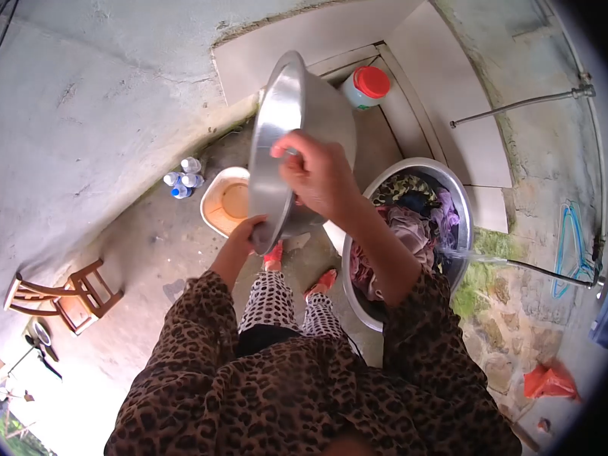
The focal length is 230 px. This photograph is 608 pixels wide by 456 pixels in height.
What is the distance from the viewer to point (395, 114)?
973 millimetres

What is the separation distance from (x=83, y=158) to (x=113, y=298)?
3.471 feet

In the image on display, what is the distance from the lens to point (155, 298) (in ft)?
3.75

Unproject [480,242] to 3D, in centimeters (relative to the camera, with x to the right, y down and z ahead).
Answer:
(99.7, 9.5, 103.7)

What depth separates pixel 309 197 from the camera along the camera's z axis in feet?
0.85

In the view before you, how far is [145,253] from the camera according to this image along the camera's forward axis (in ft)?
3.57

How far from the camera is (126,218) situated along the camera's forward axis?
102.6 cm

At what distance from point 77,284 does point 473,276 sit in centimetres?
228.8

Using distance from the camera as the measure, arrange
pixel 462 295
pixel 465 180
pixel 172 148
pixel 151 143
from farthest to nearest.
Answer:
pixel 462 295, pixel 465 180, pixel 172 148, pixel 151 143

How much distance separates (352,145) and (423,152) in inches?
32.32

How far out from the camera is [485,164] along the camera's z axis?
2.502ft

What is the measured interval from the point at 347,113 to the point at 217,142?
0.96 meters

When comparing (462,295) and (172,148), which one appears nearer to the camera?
(172,148)

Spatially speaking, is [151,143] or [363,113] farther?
[363,113]

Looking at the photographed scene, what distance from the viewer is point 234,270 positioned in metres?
0.47

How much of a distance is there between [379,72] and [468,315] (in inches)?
65.74

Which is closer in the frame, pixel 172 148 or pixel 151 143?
pixel 151 143

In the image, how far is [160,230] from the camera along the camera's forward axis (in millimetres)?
1084

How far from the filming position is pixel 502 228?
33.11 inches

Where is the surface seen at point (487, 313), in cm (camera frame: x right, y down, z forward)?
(126.5, 59.7, 115.1)

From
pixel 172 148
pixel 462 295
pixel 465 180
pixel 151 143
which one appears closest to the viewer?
pixel 151 143

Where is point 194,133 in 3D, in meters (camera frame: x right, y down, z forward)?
(-0.432, -0.376, 0.802)

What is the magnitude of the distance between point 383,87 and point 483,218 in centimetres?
81.0
